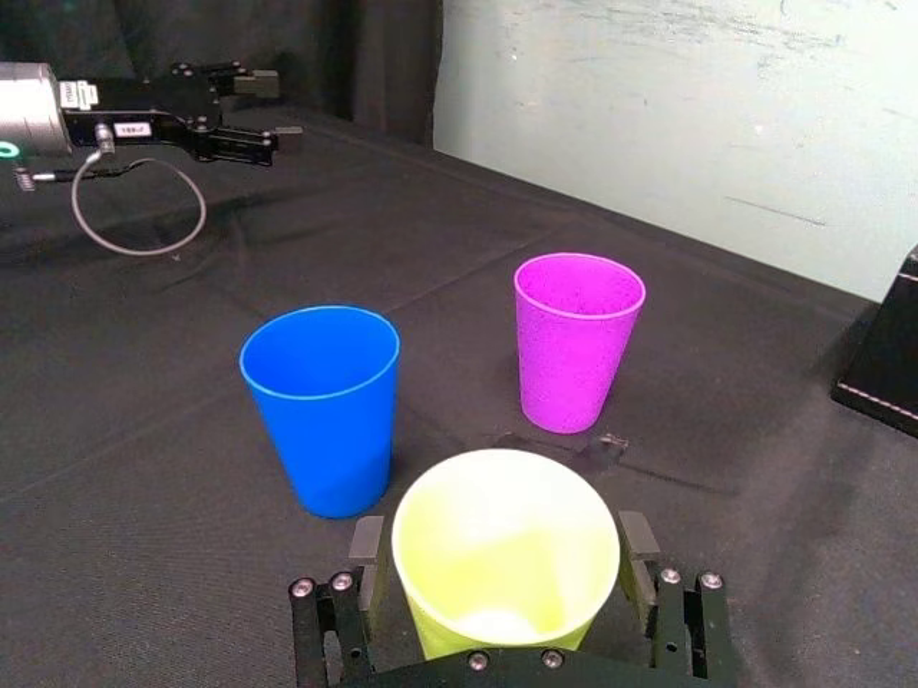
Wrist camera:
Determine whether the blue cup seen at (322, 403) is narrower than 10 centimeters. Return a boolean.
True
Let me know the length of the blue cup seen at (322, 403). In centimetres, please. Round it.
The estimate for the length of the blue cup seen at (322, 403) is 9 centimeters.
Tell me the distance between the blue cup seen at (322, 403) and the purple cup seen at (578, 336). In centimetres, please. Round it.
Between the blue cup seen at (322, 403) and the purple cup seen at (578, 336), the distance is 12 centimeters.
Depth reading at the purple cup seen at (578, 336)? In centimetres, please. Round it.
In this image, the depth of the purple cup seen at (578, 336) is roughly 26 centimeters.
